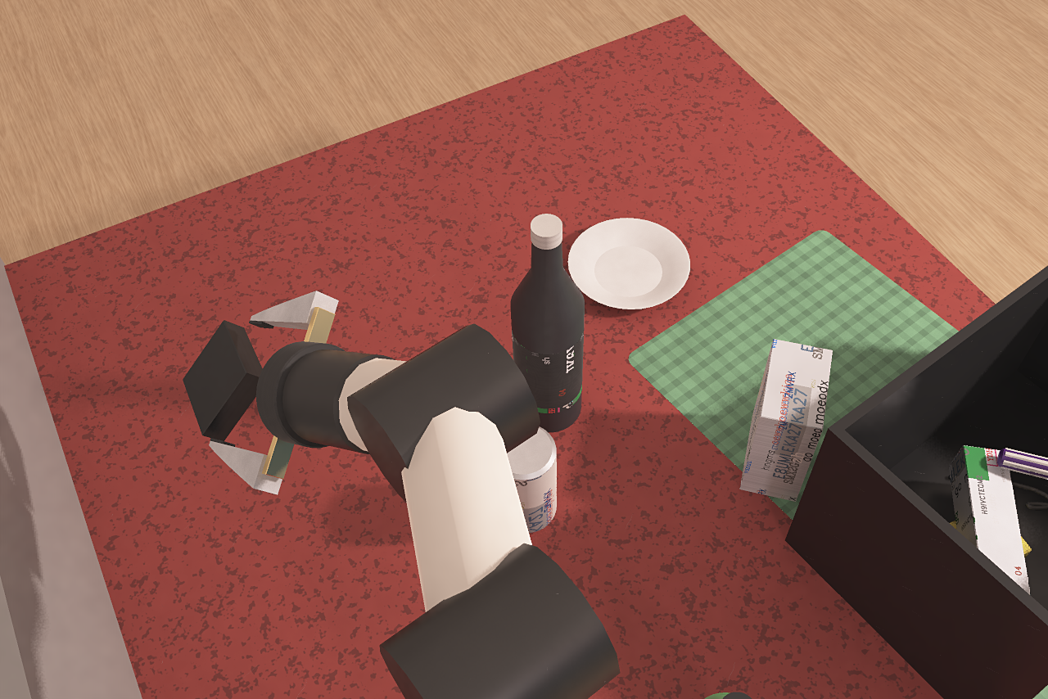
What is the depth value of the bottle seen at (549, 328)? 1.037 metres
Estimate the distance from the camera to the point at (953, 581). 0.885 metres
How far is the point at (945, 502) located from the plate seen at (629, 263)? 0.472 metres
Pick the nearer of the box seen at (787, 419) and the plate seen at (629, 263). The box
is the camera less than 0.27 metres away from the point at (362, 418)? Nope
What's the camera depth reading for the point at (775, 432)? 1.034 metres
